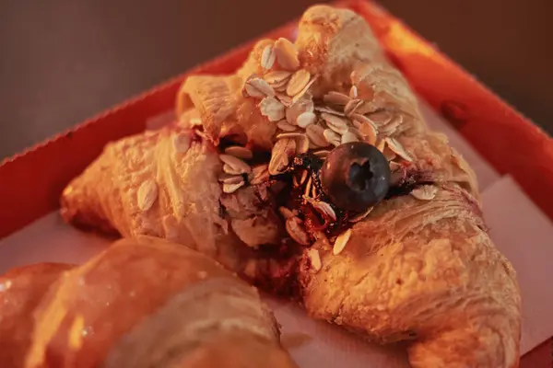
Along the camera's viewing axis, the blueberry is 21 centimetres out.
